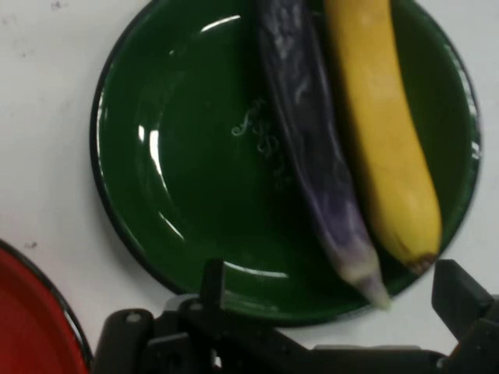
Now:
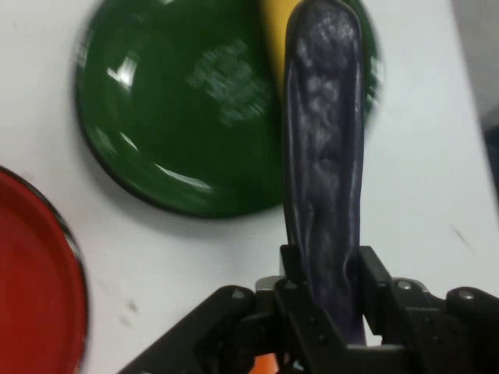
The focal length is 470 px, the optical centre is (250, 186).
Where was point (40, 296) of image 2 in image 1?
out of view
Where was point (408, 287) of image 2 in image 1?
on the gripper
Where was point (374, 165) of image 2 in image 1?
[471, 255]
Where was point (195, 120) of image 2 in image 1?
[245, 185]
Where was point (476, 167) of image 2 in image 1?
out of view
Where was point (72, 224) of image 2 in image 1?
[86, 311]
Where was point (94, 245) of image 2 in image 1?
hidden
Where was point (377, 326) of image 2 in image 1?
on the gripper
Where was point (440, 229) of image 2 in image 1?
out of view
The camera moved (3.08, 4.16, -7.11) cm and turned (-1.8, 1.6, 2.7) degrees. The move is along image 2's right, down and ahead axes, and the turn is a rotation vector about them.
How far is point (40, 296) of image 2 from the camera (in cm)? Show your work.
Match in image 1: out of view, so can't triangulate
Depth: about 32.9 cm
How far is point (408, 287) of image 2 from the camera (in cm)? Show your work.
Match in image 1: it moves with the camera, so can't triangulate
Depth: about 14.0 cm
